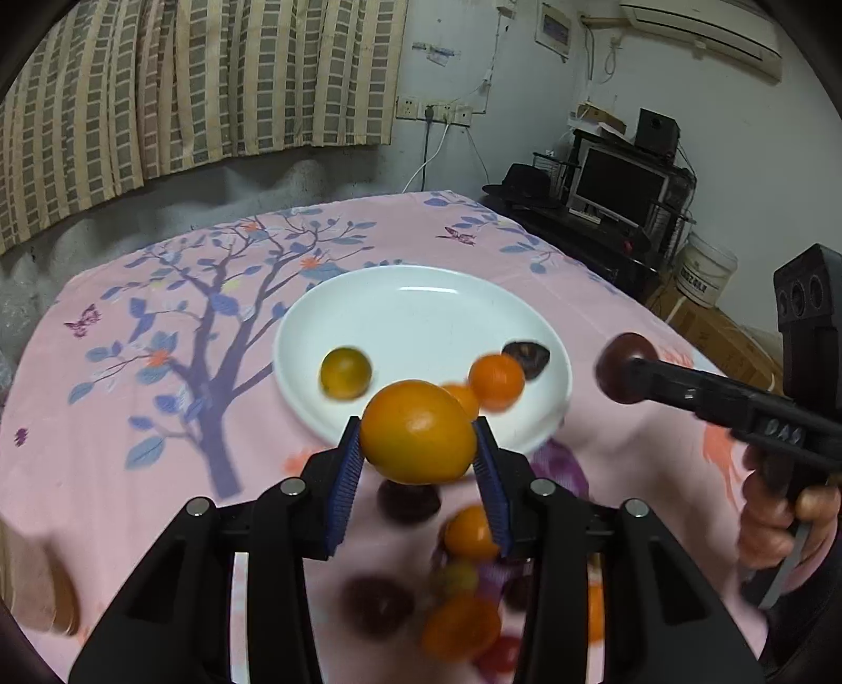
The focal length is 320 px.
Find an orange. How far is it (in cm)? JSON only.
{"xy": [416, 433], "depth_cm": 10.0}
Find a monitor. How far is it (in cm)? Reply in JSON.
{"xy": [624, 188], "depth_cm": 109.5}
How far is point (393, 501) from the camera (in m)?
0.171
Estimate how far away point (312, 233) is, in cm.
47.6
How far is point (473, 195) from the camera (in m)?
1.271
